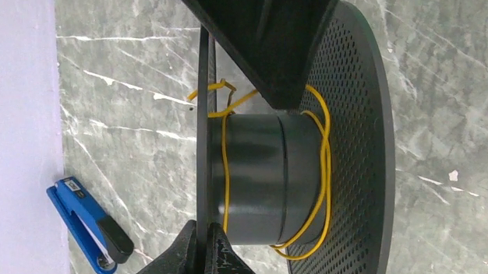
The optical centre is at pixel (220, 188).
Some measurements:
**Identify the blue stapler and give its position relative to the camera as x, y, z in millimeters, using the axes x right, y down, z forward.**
(-156, 76, 457)

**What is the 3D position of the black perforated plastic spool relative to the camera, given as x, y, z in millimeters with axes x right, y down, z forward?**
(56, 37, 152)

